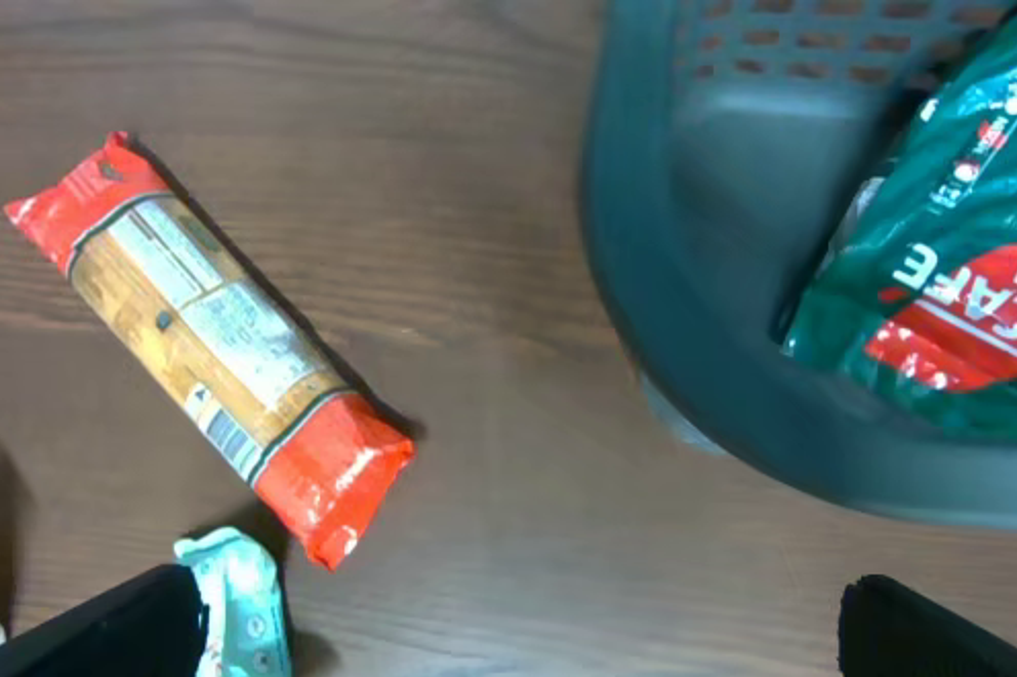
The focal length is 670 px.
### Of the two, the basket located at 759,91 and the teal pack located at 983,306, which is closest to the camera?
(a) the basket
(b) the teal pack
b

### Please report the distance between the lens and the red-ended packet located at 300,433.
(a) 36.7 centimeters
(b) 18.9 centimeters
a

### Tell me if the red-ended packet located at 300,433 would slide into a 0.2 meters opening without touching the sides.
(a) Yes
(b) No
a

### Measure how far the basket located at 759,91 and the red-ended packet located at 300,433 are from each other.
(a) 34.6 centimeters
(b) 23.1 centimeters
a

